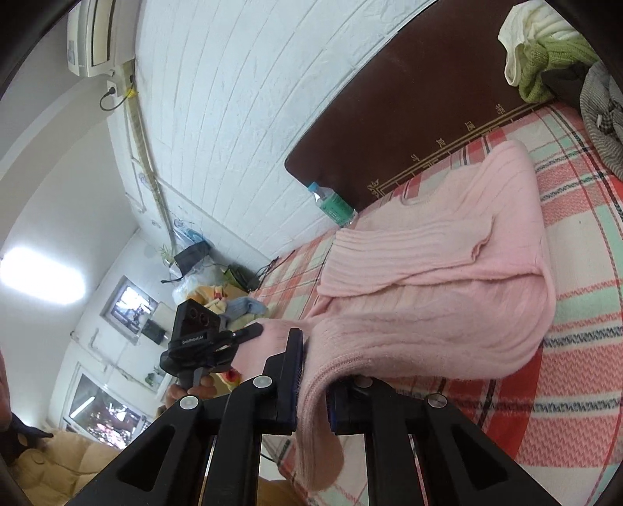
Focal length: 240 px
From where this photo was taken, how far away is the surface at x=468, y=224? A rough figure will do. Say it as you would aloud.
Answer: Twenty-two centimetres
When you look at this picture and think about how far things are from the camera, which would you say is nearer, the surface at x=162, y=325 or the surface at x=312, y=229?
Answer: The surface at x=312, y=229
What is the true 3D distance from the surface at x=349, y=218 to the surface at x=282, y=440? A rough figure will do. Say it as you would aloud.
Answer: Fifty-six centimetres
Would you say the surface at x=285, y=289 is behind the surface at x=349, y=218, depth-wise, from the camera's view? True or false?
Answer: True
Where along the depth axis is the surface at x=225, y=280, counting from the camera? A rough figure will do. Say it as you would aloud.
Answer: One hundred fifty-seven centimetres
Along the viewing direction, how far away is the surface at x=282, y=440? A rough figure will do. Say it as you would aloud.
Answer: Thirty-one centimetres
